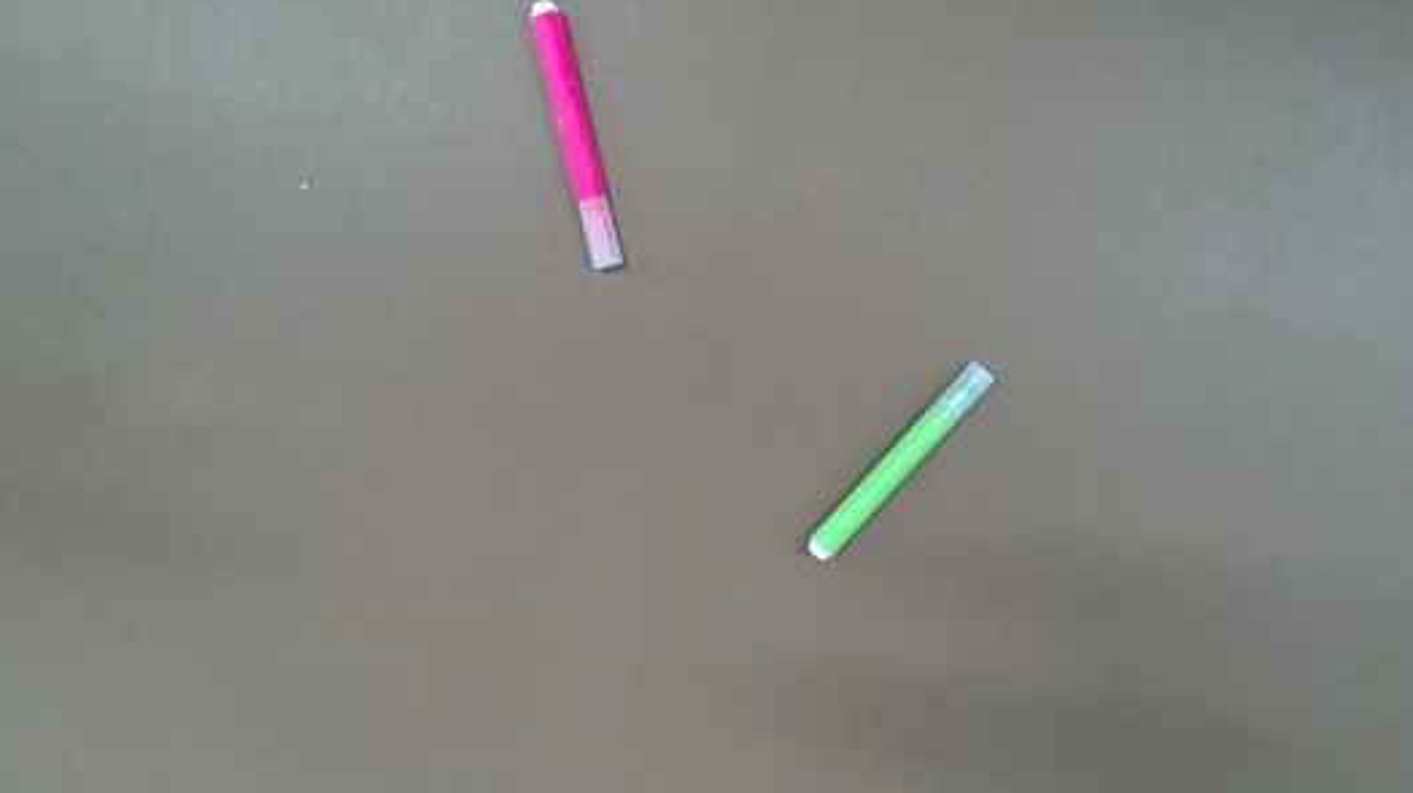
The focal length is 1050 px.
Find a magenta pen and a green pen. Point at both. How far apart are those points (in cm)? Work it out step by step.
Magenta pen: pixel (570, 130), depth ≈ 52.5 cm
Green pen: pixel (899, 459), depth ≈ 54.8 cm
Gap in the image plane ≈ 23.7 cm
Depth gap = 54.8 − 52.5 = 2.3 cm
Total distance = √(gap in the image plane² + depth gap²) = √(23.7² + 2.3²) = 23.8 cm
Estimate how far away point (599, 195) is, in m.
0.531
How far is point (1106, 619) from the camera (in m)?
0.574
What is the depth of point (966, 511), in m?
0.565
